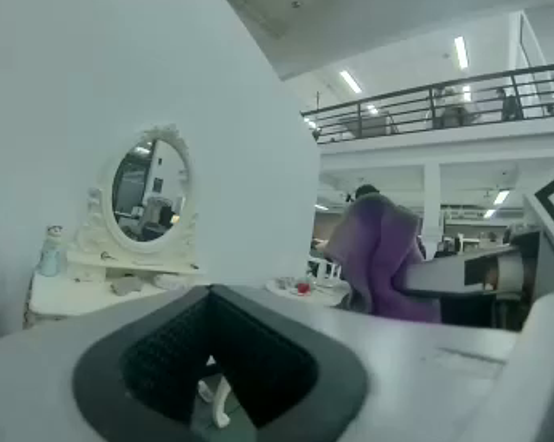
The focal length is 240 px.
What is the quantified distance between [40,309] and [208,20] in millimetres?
1976

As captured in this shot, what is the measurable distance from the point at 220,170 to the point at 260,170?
1.456ft

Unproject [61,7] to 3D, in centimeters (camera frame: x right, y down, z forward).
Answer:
(-99.3, -103.8, 57.0)

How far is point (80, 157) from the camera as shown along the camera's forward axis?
83.9 cm

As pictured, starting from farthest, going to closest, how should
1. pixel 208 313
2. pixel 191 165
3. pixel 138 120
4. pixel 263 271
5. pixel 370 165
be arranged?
1. pixel 370 165
2. pixel 263 271
3. pixel 191 165
4. pixel 138 120
5. pixel 208 313

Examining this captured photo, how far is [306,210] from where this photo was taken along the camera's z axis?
2.656 meters

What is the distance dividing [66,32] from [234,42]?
4.192 feet

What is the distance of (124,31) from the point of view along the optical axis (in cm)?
87.3

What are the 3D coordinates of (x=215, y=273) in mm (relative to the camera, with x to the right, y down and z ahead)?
(-404, 365, 1631)

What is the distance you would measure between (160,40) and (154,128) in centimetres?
58.5

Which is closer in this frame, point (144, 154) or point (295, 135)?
point (144, 154)

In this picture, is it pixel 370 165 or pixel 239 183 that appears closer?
pixel 239 183

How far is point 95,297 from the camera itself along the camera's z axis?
2.468ft

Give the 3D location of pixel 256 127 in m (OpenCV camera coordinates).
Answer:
(-0.137, -0.745, 1.851)

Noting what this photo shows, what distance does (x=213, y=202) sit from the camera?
5.066 ft

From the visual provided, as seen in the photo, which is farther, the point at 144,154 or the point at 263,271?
the point at 263,271

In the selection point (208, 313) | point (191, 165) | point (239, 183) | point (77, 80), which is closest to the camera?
point (208, 313)

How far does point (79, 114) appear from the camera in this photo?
790 millimetres

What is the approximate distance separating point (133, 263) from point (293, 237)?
1.626 meters

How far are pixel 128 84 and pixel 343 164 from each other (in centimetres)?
389.7

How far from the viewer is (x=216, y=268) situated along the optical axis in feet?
5.382

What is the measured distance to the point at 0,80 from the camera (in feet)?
1.519

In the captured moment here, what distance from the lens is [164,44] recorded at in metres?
1.085
